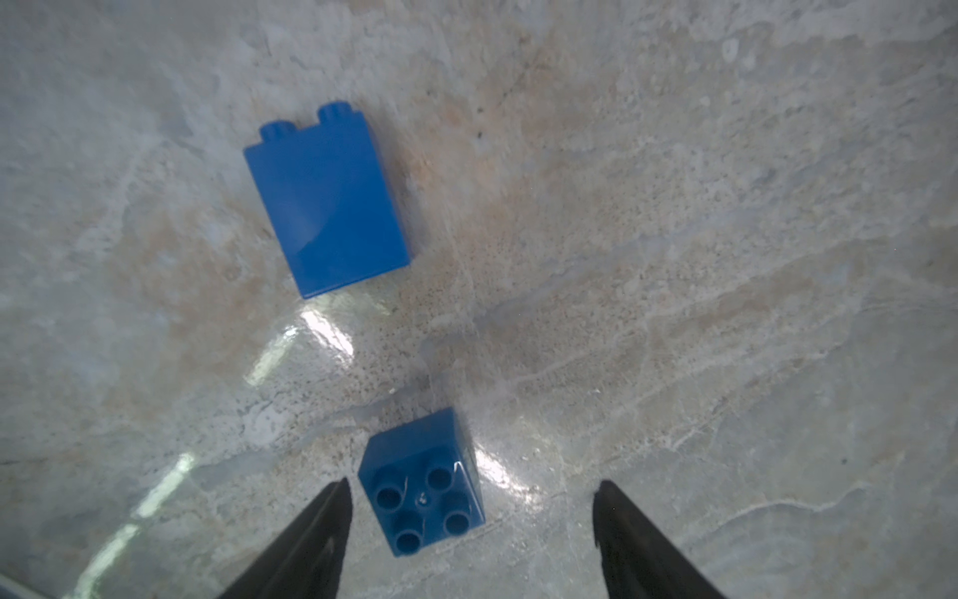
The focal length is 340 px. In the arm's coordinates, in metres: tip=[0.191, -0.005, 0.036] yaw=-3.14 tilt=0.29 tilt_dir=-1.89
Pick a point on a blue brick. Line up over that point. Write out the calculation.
Blue brick: pixel (417, 470)
Where the gripper would land: (464, 474)
Gap right in the image ≈ -0.015 m
Gap up in the image ≈ 0.002 m
Image right, in the arm's axes = (cos(yaw), sin(yaw)) = (cos(-3.14), sin(-3.14)) = (-1.000, -0.002)
Image up, in the arm's axes = (-sin(yaw), cos(yaw)) = (0.002, -1.000)
Move = gap right × image right + gap up × image up = -0.015 × (-1.000, -0.002) + 0.002 × (0.002, -1.000) = (0.015, -0.002) m
New position = tip + move = (0.191, -0.005) + (0.015, -0.002) = (0.206, -0.007) m
Distance to move = √(0.015² + (-0.002)²) = 0.015 m
Lined up before the move (within 0.02 m)? 0.015 < 0.02, so yes
